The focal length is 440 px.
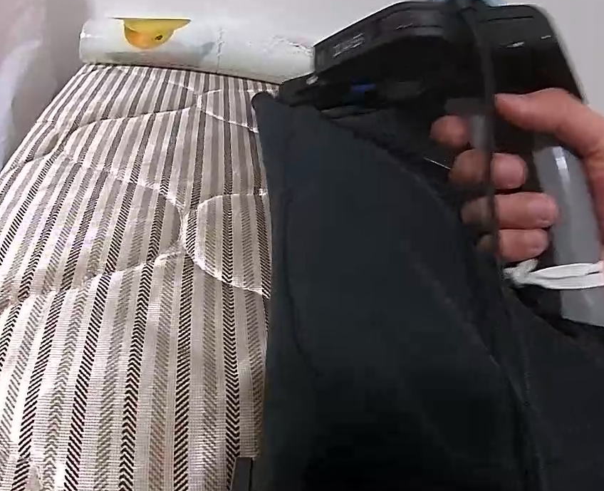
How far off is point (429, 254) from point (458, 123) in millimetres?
70

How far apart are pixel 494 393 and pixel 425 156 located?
0.172m

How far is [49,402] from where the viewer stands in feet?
0.344

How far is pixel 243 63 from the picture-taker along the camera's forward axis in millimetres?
330

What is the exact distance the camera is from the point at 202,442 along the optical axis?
0.112m

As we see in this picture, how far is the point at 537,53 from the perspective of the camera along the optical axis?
15.7cm

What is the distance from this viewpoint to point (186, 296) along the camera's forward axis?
152mm

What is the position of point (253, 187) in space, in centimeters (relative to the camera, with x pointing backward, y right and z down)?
(-21.9, -2.4, -3.0)

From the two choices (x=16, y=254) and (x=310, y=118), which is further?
(x=310, y=118)

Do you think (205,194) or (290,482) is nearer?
(290,482)

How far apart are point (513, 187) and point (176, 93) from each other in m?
0.224

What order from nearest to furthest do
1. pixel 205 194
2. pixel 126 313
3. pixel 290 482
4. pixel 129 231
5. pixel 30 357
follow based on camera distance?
1. pixel 290 482
2. pixel 30 357
3. pixel 126 313
4. pixel 129 231
5. pixel 205 194

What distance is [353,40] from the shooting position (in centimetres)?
19.1

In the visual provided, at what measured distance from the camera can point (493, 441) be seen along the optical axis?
0.113 m

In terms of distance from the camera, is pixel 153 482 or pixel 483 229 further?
pixel 483 229

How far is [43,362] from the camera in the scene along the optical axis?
114 mm

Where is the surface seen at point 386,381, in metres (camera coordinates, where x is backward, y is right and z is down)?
(-0.113, 0.023, 0.036)

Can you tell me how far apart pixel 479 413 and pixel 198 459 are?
8.4 centimetres

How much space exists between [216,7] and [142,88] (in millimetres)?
123

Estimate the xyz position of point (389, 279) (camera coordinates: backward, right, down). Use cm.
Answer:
(-14.7, 3.0, 1.1)

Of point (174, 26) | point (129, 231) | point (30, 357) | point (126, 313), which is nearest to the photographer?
point (30, 357)

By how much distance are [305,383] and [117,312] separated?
0.239 ft

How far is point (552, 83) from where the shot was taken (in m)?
0.170
